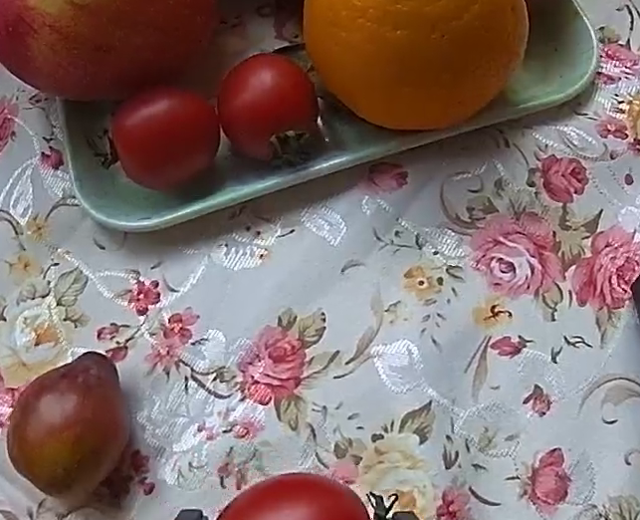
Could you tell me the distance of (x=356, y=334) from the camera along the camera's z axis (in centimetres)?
20.9

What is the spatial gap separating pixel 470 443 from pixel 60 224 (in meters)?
0.146

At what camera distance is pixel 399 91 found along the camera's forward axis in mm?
201

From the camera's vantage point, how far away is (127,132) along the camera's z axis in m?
0.213

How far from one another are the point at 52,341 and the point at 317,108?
108 mm

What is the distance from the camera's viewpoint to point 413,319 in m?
0.207

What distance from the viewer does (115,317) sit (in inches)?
8.71

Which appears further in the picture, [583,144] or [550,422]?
[583,144]

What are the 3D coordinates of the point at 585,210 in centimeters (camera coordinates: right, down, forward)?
(8.0, -1.6, 21.5)

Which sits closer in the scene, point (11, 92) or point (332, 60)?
point (332, 60)

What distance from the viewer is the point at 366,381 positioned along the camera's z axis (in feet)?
0.667

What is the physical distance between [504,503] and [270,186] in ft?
0.369

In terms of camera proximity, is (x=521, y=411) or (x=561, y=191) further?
(x=561, y=191)

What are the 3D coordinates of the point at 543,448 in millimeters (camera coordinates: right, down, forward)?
(62, 51, 192)

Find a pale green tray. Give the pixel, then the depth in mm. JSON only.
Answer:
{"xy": [563, 66], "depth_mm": 232}

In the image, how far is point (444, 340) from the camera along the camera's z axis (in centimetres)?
20.4

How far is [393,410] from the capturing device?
197 millimetres

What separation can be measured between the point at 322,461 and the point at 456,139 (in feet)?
0.349
